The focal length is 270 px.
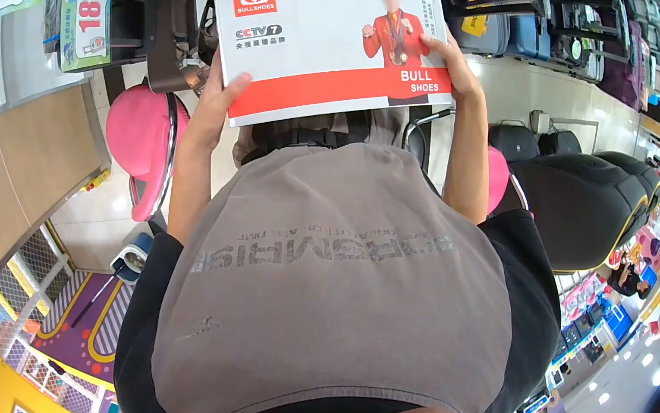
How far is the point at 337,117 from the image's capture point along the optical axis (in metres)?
0.386

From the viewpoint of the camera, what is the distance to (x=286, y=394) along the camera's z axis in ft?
0.412

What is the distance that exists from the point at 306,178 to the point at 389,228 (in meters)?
0.101

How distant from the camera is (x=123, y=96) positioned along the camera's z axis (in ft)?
2.227

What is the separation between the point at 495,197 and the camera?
3.820ft

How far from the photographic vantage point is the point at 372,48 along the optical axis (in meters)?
0.308

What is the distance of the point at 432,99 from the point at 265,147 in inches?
10.37

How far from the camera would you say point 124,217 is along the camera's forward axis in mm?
1833

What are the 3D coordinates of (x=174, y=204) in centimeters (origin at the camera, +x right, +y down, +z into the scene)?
(-21.3, 0.0, 32.2)

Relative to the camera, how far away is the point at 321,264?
197 millimetres

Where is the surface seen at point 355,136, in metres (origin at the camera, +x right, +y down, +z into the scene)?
(0.038, -0.101, 0.379)

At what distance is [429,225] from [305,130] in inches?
8.54

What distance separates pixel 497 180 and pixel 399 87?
105.6cm

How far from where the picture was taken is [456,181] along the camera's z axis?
40.1cm

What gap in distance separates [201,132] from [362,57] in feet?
0.745

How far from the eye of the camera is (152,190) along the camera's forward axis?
0.621 metres

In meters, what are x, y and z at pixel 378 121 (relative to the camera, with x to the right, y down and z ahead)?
(0.084, -0.141, 0.427)
